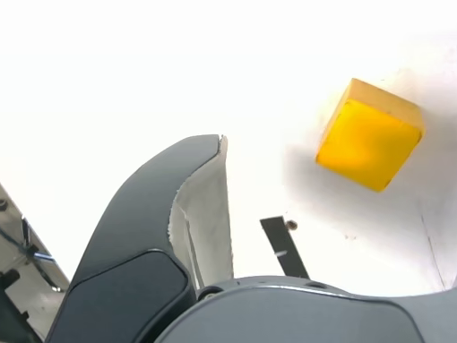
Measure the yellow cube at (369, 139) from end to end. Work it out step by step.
Physical span ≈ 5.3 cm
Edges: (350, 178), (392, 94)
Apparent span = √((392 - 350)² + (178 - 94)²) = 94 px
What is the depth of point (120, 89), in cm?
26.5
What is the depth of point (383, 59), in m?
0.193
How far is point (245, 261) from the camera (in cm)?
30.3
